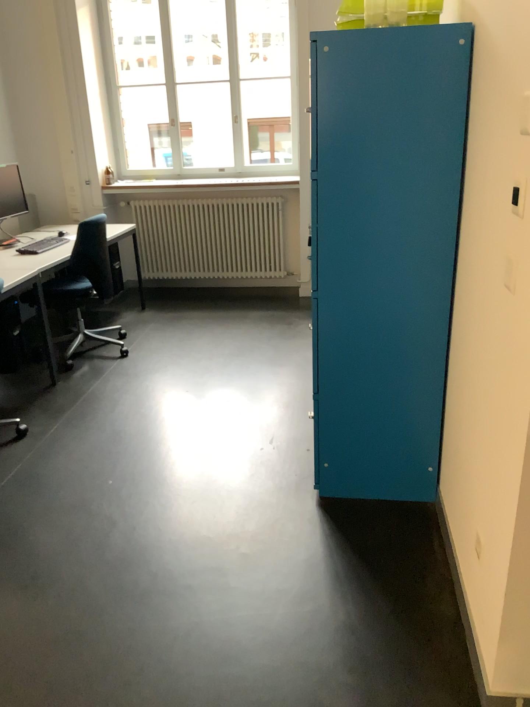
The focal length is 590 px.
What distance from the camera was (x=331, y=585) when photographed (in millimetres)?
2010

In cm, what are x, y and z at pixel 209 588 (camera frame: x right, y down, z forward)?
(-19, 83, 202)

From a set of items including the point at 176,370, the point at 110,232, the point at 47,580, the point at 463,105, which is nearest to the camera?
the point at 463,105

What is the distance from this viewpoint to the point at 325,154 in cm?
198

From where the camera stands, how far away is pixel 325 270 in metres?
2.13

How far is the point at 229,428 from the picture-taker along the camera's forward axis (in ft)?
10.2

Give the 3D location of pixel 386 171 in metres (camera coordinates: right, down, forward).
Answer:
(0.41, -0.59, 1.98)

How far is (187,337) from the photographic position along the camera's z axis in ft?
14.5

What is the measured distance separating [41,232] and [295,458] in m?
2.97

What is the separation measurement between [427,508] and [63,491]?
156 centimetres

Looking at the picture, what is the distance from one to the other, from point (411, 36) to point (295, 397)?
204 cm

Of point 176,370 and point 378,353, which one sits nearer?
point 378,353

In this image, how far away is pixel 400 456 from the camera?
7.79 feet

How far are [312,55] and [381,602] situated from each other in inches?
70.5

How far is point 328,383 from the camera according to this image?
2.29 meters

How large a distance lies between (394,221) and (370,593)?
1264mm

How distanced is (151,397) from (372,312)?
1.73 metres

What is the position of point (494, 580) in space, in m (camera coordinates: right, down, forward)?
(0.58, 0.59, 1.49)

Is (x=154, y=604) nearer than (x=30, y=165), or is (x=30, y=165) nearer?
(x=154, y=604)

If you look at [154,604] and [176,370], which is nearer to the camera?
[154,604]

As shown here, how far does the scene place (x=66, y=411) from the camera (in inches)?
131

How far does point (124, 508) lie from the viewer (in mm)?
2465

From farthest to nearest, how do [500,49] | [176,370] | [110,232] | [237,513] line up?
[110,232]
[176,370]
[237,513]
[500,49]
